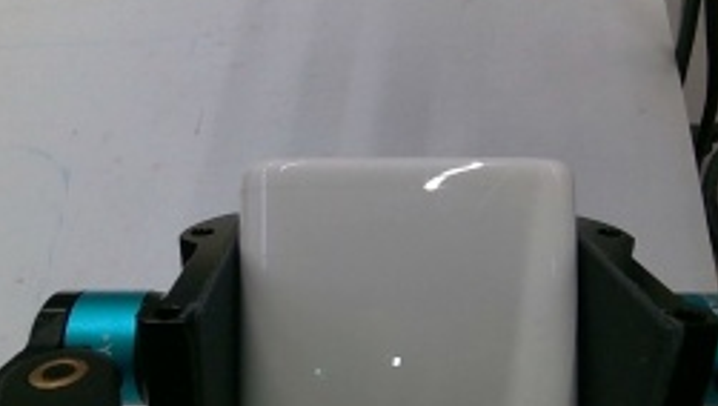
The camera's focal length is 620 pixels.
Judging by eye, the spot at 599,24 is 32.8 cm from the camera.
Going straight from the white charger block at 410,341 to the spot at 484,235 covers 1.6 cm.
The distance from the camera to the white charger block at 410,341 is 7.4 cm.
The straight-line distance between the spot at 390,35 and the spot at 599,24 is 10.7 cm.
From where the picture was taken, the spot at 390,35 is about 33.6 cm away.
The camera sees the spot at 484,235 at a depth of 7.6 cm.
